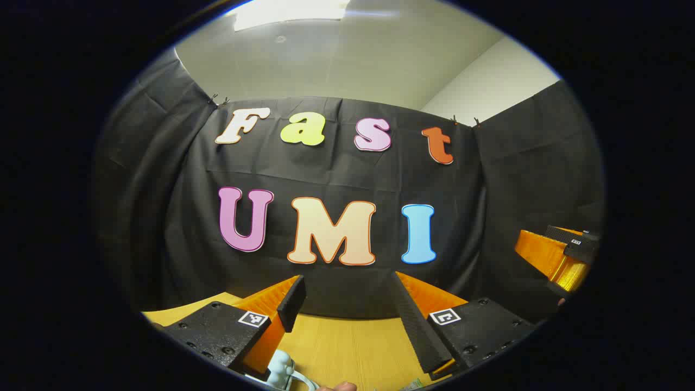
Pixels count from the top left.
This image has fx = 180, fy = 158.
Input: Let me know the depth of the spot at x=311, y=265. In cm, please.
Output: The camera is separated from the spot at x=311, y=265 by 65 centimetres.
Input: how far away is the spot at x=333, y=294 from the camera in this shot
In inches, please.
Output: The depth of the spot at x=333, y=294 is 25 inches.
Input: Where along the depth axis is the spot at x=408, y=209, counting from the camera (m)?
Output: The spot at x=408, y=209 lies at roughly 0.74 metres from the camera.
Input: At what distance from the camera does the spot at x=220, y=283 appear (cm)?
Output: The z-distance from the camera to the spot at x=220, y=283 is 60 centimetres.
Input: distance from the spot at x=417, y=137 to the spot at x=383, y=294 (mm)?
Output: As the crow flies, the spot at x=417, y=137 to the spot at x=383, y=294 is 902 millimetres.
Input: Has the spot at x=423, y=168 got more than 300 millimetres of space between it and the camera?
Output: yes
